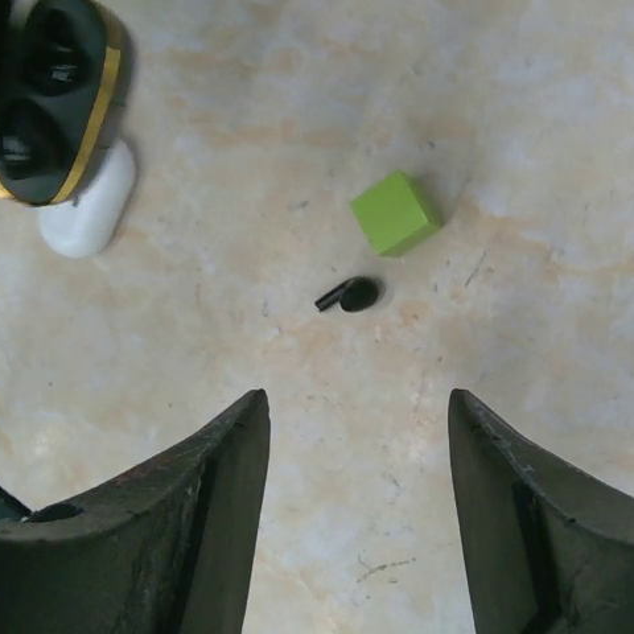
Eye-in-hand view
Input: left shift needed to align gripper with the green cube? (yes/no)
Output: No
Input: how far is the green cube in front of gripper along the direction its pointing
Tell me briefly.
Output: About 94mm along the axis.
